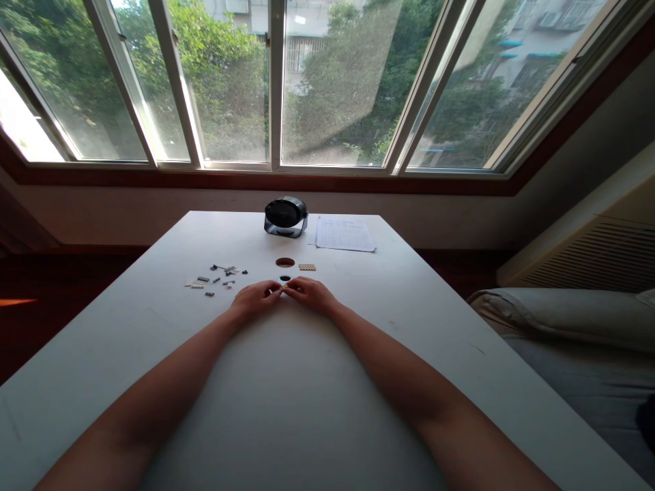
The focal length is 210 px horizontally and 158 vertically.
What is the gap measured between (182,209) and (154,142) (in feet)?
1.803

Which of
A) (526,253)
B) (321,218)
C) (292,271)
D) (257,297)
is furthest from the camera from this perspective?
(526,253)

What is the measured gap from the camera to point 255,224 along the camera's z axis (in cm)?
88.3

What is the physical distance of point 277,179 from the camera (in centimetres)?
132.2

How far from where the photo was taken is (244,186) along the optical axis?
1.330 metres

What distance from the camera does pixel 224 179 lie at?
1.287 metres

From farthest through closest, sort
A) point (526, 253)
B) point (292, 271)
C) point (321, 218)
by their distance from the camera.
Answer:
1. point (526, 253)
2. point (321, 218)
3. point (292, 271)

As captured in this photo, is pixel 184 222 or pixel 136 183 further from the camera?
pixel 136 183

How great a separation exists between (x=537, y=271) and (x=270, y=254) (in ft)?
7.106

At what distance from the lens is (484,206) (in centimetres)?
194.8

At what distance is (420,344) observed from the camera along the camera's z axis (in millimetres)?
483

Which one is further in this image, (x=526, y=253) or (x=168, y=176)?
(x=526, y=253)

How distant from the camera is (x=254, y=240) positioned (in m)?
0.764

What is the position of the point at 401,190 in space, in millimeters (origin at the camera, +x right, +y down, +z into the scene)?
(512, -523, 1667)

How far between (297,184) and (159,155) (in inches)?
34.11

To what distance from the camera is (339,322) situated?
0.433 m

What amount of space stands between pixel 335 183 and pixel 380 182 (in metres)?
0.293

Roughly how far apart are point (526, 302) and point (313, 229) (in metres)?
0.962

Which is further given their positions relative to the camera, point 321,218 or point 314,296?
point 321,218

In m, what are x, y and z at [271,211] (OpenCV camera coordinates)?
(-0.202, -0.163, 0.734)

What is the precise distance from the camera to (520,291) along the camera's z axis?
3.576 ft

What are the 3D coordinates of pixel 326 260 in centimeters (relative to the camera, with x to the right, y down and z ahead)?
(-1.0, 6.5, 69.8)

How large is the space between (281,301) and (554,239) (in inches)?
85.58
